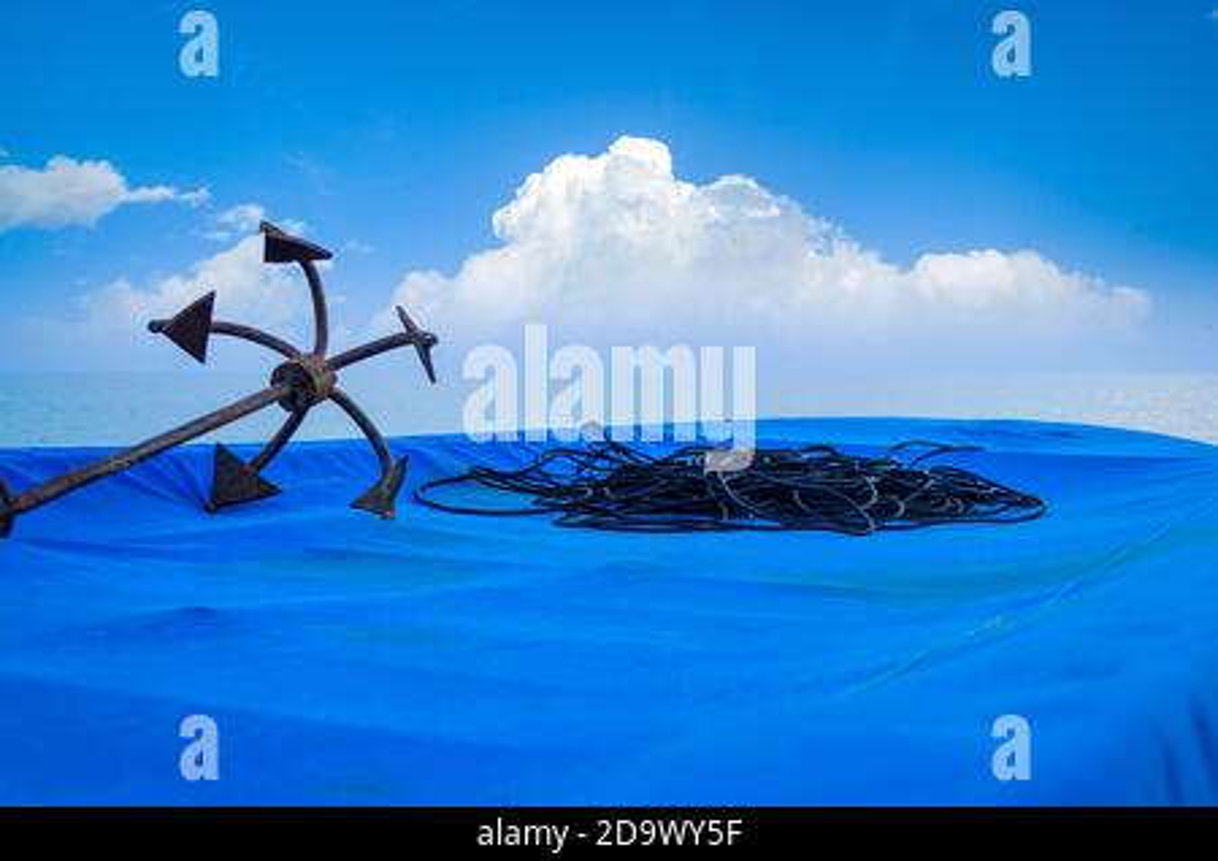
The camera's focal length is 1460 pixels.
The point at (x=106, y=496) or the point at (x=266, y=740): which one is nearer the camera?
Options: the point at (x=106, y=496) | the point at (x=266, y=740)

the point at (x=266, y=740)

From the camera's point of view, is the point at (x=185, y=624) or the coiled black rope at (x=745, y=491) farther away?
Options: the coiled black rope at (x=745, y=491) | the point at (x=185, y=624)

the coiled black rope at (x=745, y=491)

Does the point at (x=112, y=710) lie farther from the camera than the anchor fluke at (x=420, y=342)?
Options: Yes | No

No

